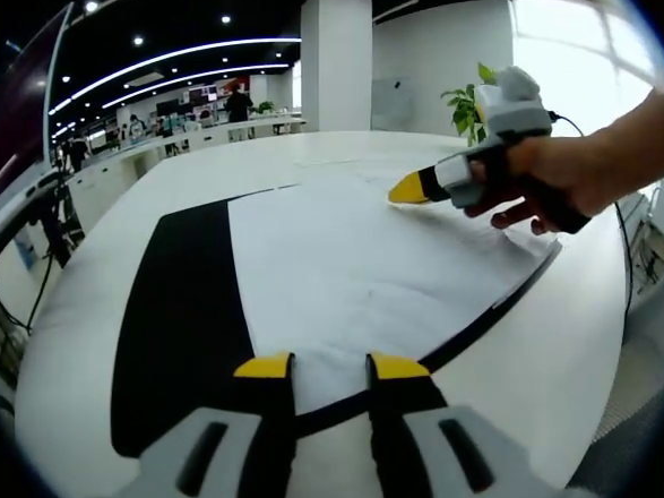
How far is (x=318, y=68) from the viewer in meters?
2.145

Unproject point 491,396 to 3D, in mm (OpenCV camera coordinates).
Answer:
(91, 84, 93)

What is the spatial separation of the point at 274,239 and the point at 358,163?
0.328 m

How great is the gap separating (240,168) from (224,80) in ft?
23.259

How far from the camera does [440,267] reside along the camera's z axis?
177 mm

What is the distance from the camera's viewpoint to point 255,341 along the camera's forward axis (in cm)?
13.1

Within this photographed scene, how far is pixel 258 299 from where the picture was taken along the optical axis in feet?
0.526

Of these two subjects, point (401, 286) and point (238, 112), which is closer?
point (401, 286)

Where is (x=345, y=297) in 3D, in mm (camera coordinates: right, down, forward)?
(9, 33, 160)

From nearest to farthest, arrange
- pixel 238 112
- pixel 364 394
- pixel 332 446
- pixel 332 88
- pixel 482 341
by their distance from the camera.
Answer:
pixel 332 446, pixel 364 394, pixel 482 341, pixel 332 88, pixel 238 112

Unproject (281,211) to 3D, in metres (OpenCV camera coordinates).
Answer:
(-0.060, -0.045, 0.274)

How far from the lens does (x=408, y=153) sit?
0.609 m

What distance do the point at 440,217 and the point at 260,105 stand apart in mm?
5770

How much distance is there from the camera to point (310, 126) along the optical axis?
272.1cm

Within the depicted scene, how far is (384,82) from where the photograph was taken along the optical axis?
291.8 cm

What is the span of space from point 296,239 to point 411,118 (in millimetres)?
3373

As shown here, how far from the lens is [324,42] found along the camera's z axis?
1955mm

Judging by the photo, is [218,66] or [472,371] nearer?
[472,371]

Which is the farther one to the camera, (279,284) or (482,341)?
(279,284)

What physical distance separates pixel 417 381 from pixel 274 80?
7.575m

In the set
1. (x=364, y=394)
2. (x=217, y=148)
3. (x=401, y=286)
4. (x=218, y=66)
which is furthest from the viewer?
(x=218, y=66)

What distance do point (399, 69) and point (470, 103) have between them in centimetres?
296.6

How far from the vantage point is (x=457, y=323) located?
134 millimetres
